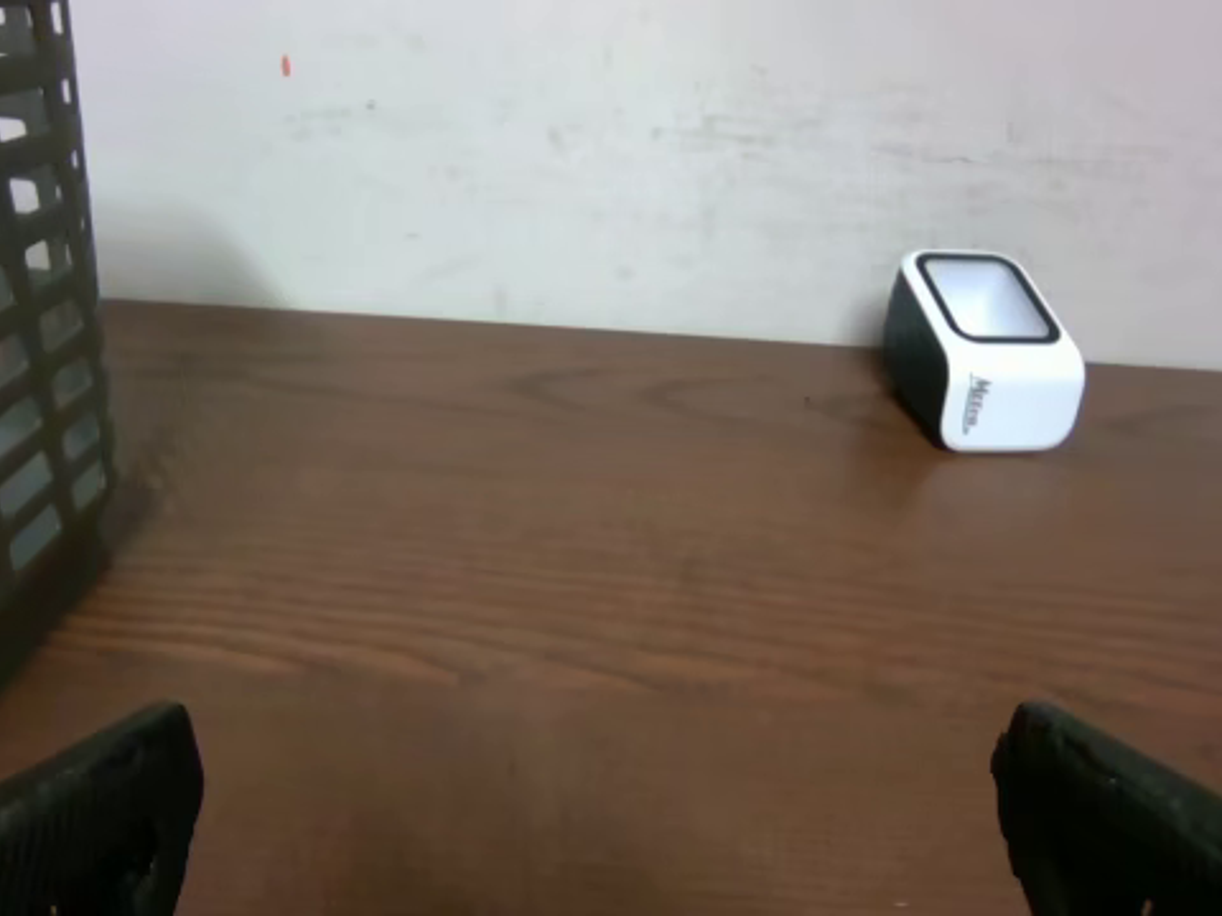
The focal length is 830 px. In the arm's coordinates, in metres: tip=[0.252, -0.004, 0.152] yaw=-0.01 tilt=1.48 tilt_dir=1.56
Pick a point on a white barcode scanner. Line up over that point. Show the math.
White barcode scanner: pixel (983, 360)
Going straight down, the gripper lands: below the image
Error right in the image ≈ 0.231 m
Error up in the image ≈ 0.368 m
Image right, in the arm's axes = (cos(yaw), sin(yaw)) = (cos(-0.01), sin(-0.01)) = (1.000, -0.010)
Image up, in the arm's axes = (-sin(yaw), cos(yaw)) = (0.010, 1.000)
Move = error right × image right + error up × image up = 0.231 × (1.000, -0.010) + 0.368 × (0.010, 1.000) = (0.235, 0.366) m
New position = tip + move = (0.252, -0.004) + (0.235, 0.366) = (0.487, 0.362) m
Length of the move = √(0.235² + 0.366²) = 0.435 m
Lined up already (within 0.02 m)? 0.435 ≥ 0.02, so no
